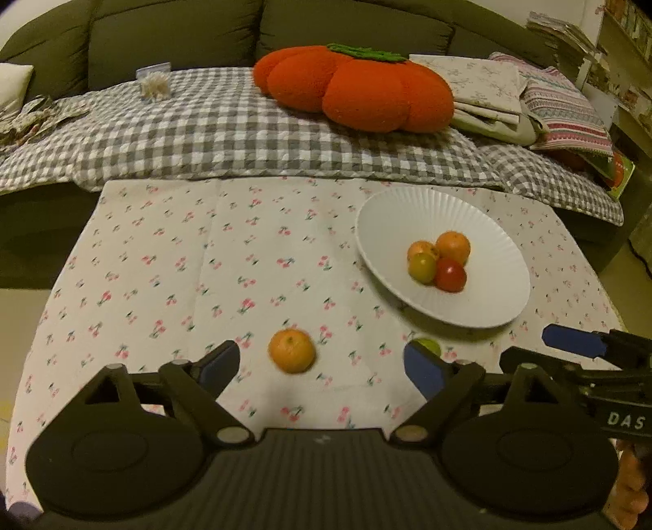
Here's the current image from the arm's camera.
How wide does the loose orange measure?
36 mm.
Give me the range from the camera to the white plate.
266 mm.
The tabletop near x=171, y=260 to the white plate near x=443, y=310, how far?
281 mm.
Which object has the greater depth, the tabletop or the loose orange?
The tabletop.
